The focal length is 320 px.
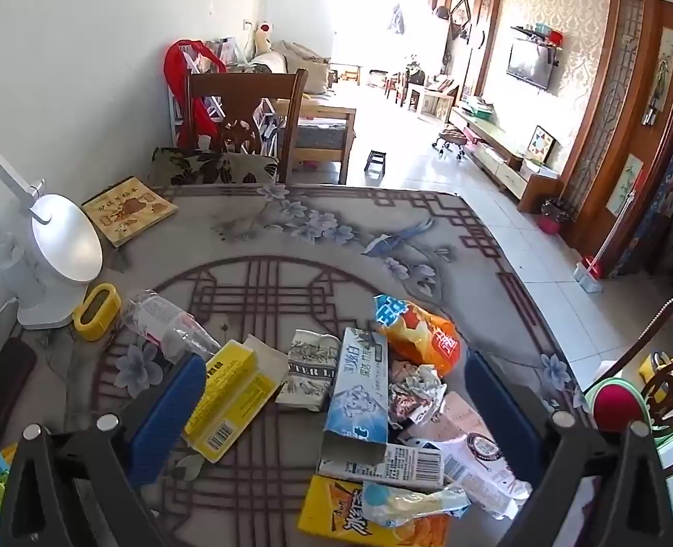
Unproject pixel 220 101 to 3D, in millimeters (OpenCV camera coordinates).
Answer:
(-397, -582, 909)

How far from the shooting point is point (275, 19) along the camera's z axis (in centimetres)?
258.6

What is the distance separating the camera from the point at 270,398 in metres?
0.32

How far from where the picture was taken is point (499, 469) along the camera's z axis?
0.768 ft

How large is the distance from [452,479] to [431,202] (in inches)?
22.33

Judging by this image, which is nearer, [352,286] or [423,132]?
[352,286]

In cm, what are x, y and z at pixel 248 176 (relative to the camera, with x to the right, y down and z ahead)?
(-22.5, -24.4, 75.3)

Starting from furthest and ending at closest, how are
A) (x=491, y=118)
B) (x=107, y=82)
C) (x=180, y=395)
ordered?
(x=491, y=118), (x=107, y=82), (x=180, y=395)

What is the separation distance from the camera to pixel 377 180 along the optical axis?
2393 millimetres

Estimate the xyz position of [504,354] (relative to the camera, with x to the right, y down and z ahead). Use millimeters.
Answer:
(237, 116, 391)

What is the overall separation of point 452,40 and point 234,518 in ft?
17.95

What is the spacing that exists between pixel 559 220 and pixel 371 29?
396.1 cm

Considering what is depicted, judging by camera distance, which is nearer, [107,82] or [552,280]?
[107,82]

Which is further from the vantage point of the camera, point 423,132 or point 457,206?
point 423,132

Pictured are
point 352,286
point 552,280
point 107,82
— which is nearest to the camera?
point 352,286

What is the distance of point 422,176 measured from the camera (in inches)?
101.85

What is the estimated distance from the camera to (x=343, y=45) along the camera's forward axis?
3979mm

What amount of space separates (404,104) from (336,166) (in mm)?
2819

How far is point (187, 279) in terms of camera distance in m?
0.43

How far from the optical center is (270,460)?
270mm

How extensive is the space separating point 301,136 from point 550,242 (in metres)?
2.09

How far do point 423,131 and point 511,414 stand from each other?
13.679ft

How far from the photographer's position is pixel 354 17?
358.7cm
